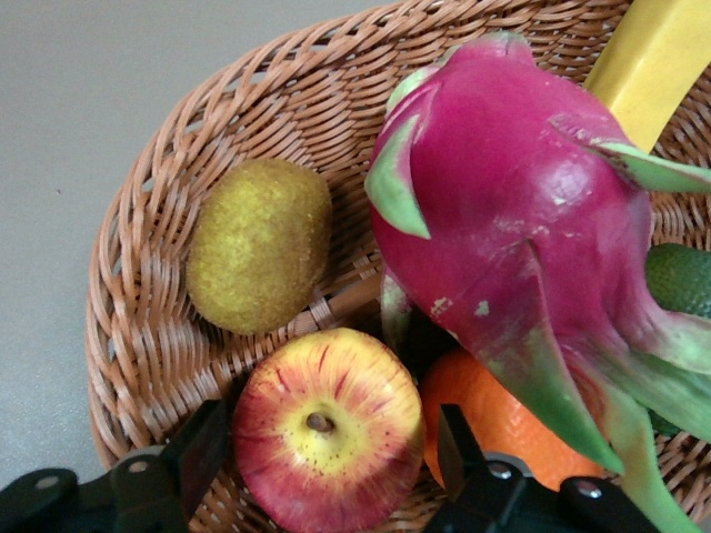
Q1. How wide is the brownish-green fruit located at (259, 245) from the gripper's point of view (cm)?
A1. 5.1

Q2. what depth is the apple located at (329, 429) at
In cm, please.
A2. 15.0

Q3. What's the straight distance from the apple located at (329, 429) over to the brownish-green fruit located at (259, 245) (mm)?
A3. 68

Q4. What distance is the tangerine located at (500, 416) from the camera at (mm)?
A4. 154

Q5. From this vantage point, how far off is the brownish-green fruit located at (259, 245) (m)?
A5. 0.147

